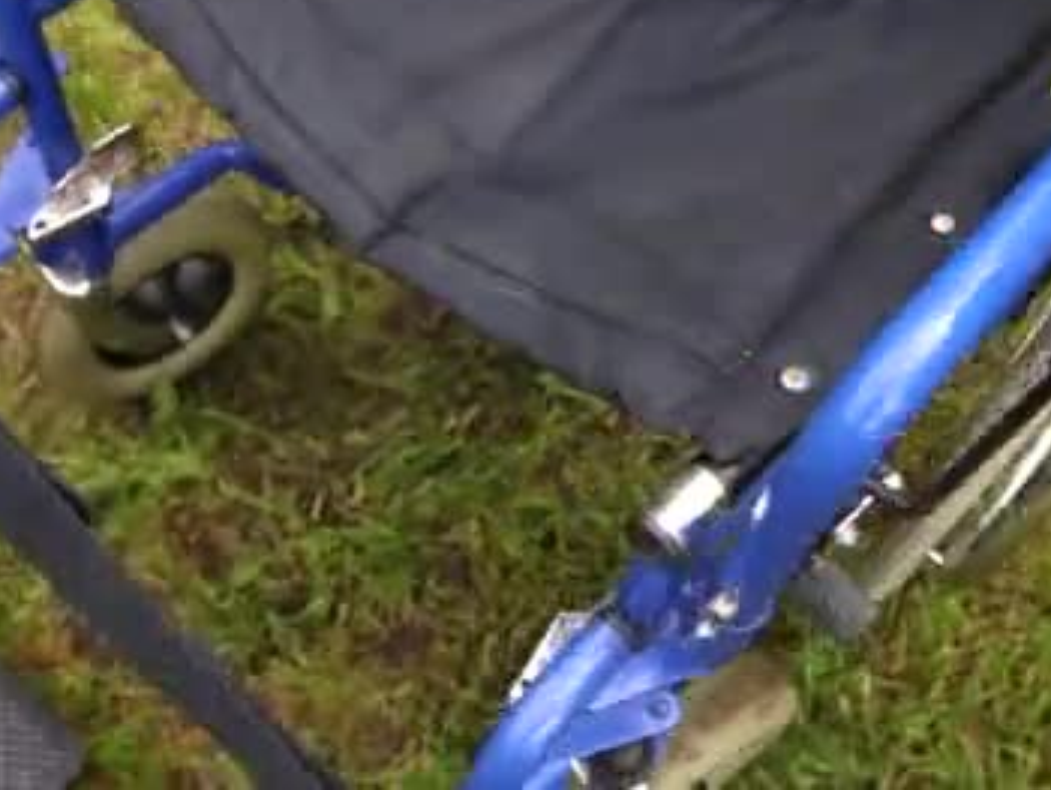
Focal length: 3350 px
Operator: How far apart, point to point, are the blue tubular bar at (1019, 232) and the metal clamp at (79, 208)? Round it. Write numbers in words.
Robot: fifty-three centimetres
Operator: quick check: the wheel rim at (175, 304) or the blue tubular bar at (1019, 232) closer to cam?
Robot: the blue tubular bar
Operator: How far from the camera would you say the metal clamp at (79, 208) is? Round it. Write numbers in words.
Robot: one hundred seventy-three centimetres
